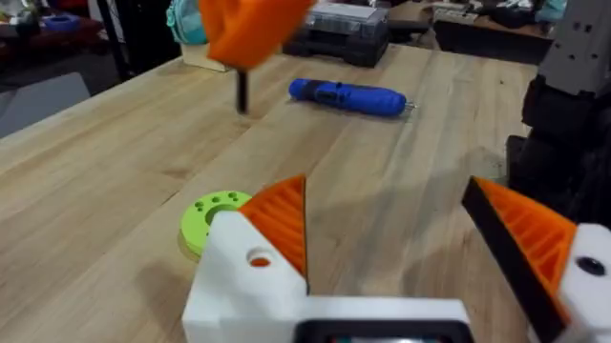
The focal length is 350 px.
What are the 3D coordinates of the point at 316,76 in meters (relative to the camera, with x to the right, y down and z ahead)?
(0.029, -0.209, 0.738)

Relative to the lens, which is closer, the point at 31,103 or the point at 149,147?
the point at 149,147

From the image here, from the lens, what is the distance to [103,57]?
2.987m

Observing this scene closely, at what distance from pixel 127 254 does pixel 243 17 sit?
1.098 ft

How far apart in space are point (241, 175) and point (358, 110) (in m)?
0.255

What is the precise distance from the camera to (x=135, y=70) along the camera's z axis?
257.6 centimetres

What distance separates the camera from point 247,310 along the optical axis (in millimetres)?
108

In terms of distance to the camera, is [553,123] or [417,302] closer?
[417,302]

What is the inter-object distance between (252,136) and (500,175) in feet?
1.191

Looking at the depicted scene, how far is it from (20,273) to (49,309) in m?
0.060

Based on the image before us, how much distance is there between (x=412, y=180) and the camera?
1.531ft

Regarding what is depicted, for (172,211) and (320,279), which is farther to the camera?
(172,211)

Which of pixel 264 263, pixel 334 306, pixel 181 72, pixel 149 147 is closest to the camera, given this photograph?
pixel 334 306

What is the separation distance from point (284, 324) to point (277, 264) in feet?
0.091

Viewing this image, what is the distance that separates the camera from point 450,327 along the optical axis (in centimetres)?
10.2

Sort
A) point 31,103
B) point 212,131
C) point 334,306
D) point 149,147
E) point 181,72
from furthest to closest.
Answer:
point 31,103, point 181,72, point 212,131, point 149,147, point 334,306

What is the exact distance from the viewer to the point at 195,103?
0.629 meters

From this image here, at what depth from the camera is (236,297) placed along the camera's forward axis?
0.114 m

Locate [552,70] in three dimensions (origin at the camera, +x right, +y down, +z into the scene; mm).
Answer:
(255, -107, 354)

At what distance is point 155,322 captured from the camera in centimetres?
29.9

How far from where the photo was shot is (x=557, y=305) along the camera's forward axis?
12.9 cm

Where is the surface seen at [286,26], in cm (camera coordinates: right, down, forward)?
(-0.4, -4.0, 9.3)

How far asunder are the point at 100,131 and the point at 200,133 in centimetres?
15.8
